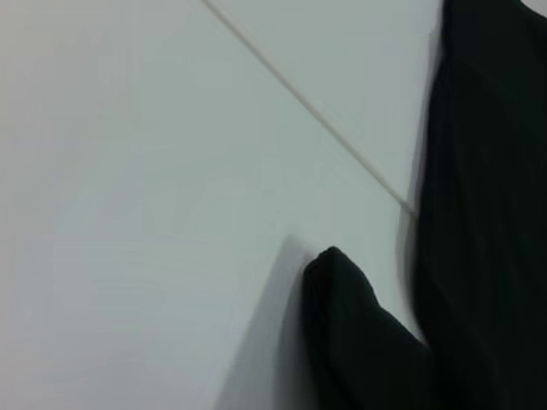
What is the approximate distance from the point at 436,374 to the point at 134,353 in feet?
0.41

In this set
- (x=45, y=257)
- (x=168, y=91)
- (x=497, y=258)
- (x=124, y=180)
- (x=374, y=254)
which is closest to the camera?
(x=45, y=257)

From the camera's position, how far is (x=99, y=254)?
204 mm

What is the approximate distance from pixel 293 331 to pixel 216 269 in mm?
31

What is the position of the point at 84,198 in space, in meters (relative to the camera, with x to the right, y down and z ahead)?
(-0.047, -0.002, 0.210)

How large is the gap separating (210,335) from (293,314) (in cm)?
3.9

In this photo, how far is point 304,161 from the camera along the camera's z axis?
0.30m

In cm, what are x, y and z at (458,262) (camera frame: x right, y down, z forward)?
(7.2, 2.3, 33.6)

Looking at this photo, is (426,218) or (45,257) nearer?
(45,257)

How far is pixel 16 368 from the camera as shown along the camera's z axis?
6.72 inches

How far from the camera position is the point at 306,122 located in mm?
315

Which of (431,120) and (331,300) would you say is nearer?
(331,300)

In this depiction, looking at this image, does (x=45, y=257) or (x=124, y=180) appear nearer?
(x=45, y=257)

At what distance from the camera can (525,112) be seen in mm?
491

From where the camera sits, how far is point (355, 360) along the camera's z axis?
0.25m

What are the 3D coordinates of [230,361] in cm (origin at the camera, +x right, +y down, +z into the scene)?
(-1.1, 4.1, 22.0)

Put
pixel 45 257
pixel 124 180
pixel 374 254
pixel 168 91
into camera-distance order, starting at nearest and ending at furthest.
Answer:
1. pixel 45 257
2. pixel 124 180
3. pixel 168 91
4. pixel 374 254

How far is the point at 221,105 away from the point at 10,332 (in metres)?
0.12

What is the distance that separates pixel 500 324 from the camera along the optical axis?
33.0cm

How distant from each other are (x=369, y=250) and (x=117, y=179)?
111mm

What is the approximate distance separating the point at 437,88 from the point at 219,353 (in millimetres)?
234

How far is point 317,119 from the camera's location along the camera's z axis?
322 millimetres

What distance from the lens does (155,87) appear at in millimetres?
256
